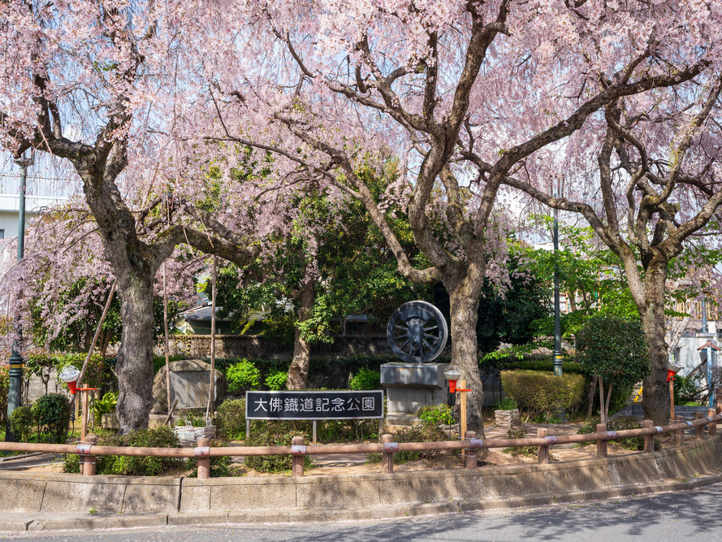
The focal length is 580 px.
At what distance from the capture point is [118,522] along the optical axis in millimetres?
8153

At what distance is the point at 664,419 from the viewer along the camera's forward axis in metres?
13.1

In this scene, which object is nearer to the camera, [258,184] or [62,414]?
[62,414]

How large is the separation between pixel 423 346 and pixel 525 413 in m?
4.69

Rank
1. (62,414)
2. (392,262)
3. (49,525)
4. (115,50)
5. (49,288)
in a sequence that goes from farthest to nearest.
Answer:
(392,262) > (49,288) > (62,414) > (115,50) > (49,525)

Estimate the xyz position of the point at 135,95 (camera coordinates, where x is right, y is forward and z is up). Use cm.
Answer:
(-366, 947, 285)

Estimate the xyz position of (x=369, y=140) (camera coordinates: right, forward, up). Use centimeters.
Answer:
(24, 1548, 347)

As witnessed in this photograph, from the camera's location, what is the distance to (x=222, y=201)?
15552 millimetres

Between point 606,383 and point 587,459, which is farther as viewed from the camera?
point 606,383

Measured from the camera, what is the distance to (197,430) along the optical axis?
489 inches

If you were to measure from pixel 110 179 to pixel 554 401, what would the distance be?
12.6m

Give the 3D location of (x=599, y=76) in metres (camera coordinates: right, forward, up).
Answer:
(4.96, 12.09, 4.03)

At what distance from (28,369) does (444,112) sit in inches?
510

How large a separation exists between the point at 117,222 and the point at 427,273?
6081 mm

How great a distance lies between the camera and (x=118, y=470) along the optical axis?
8.89 meters

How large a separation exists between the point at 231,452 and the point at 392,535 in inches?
105

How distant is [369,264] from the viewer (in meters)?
17.7

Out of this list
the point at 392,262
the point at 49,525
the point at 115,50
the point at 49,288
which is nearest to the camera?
the point at 49,525

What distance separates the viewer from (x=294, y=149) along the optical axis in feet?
51.5

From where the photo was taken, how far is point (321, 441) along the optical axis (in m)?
12.5

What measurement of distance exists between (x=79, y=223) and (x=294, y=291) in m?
7.99

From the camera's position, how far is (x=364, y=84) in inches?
449

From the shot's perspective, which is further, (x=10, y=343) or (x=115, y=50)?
(x=10, y=343)
